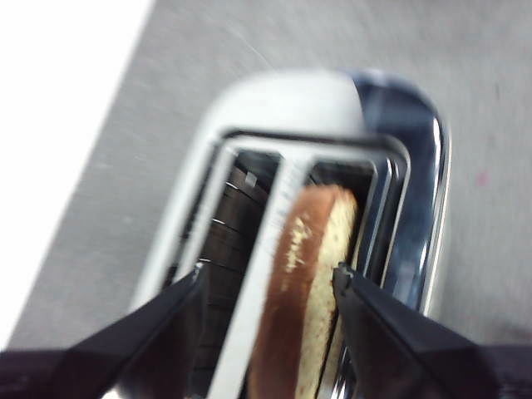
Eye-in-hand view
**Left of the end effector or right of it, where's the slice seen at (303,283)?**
right

